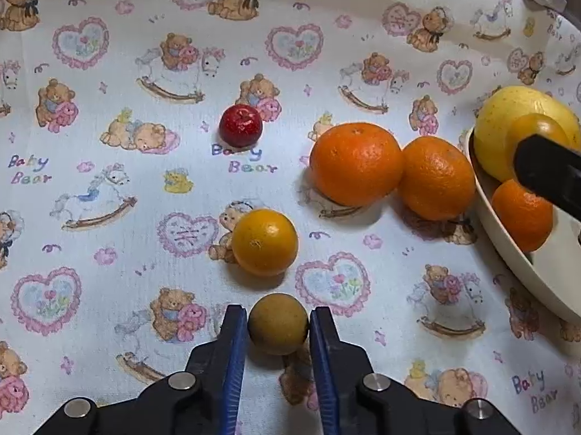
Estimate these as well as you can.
- Is the small red fruit located at (239, 124) small enough across to fit a 0.06 meters opening?
(A) No (B) Yes
- B
- Estimate, in the real 3D scene, the distance from the small brownish-yellow fruit located at (278, 322) to the teddy-bear cloth located at (50, 166).
(A) 0.159 meters (B) 0.086 meters
- A
- Could you check which is nearer to the camera, the small red fruit located at (239, 124) or the small brownish-yellow fruit located at (278, 322)?
(A) the small brownish-yellow fruit (B) the small red fruit
- A
- Planning a pinch grasp on the yellow-orange citrus: how wide is it?
(A) 0.006 meters (B) 0.062 meters (C) 0.028 meters (D) 0.013 meters
- C
